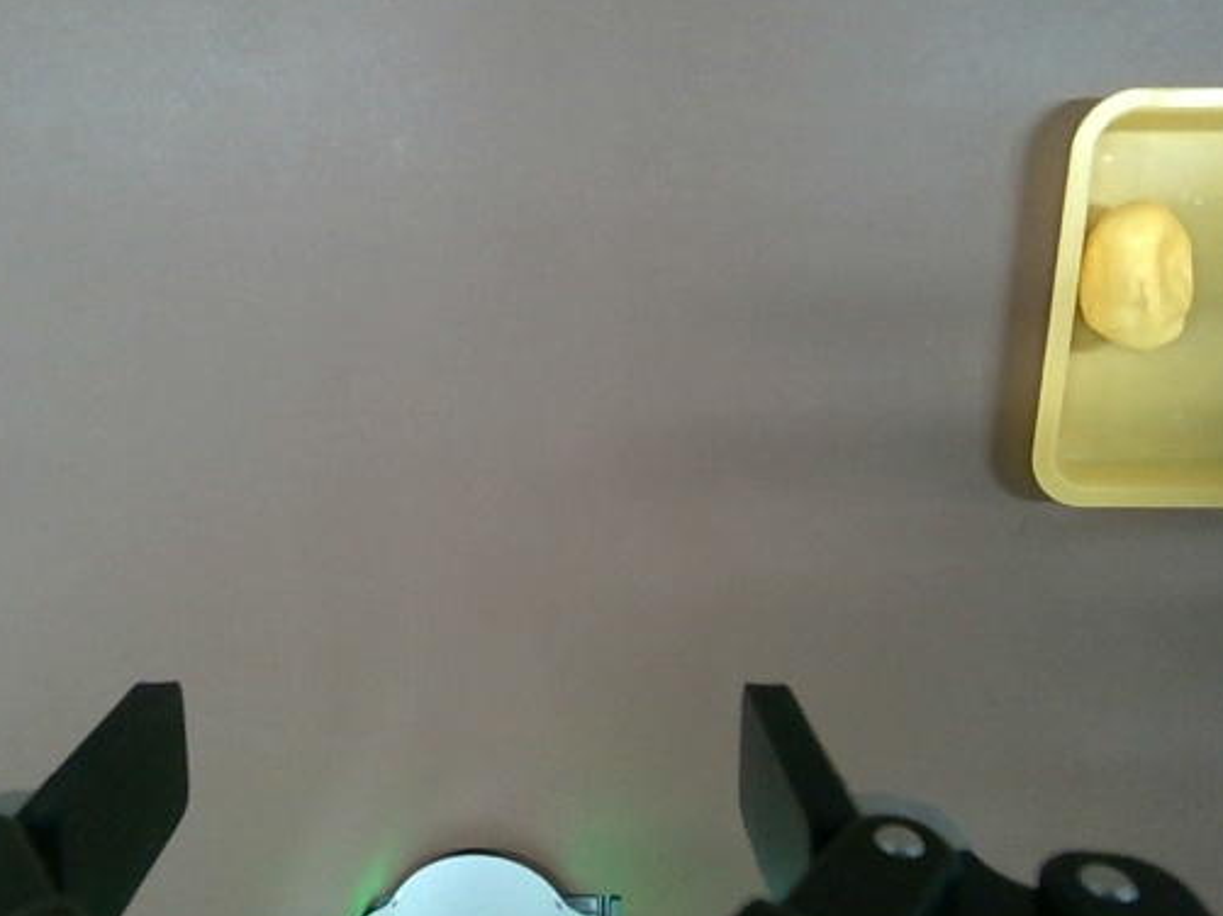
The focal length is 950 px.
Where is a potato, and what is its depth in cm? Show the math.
Pixel: (1136, 269)
Opposite edges: (1136, 203), (1136, 349)
Size in pixels = 349 - 203 = 146 px
Real size ≈ 8.9 cm
Distance = focal length · real size / size in pixels = 950 · 8.9 / 146 = 57.9 cm
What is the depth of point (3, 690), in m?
0.71
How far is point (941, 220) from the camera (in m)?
0.60
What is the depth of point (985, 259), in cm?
60.4
